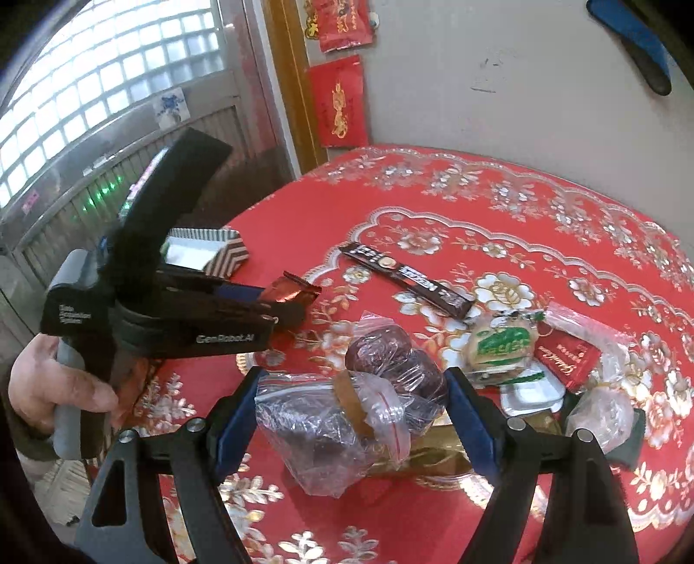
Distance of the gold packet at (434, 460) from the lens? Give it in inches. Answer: 5.0in.
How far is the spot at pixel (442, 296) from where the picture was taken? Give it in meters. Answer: 0.220m.
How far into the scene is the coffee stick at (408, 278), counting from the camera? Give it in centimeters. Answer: 23.8cm.
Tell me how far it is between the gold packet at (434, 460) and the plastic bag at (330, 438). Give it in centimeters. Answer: 8.1cm.
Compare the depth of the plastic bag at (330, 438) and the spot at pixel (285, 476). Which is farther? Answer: The spot at pixel (285, 476).
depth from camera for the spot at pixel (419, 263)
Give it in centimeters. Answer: 26.6cm.
